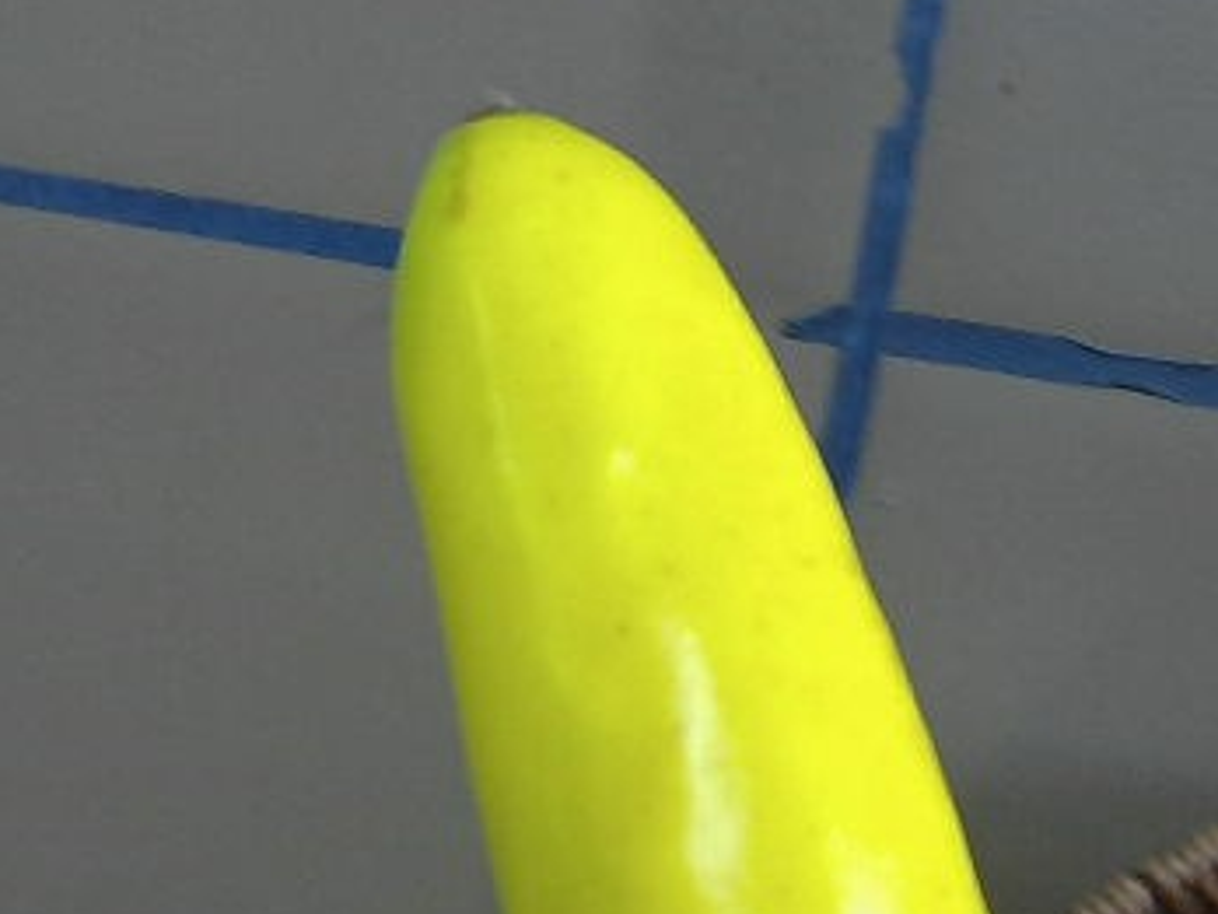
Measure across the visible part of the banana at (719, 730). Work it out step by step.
Real size ~ 4.0 cm
Edge pixels: (473, 779), (909, 693)
Size in the image = sqrt((909 - 473)**2 + (779 - 693)**2) = 444 px
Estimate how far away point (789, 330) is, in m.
0.366
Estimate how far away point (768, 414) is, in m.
0.156
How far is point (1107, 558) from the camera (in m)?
0.344
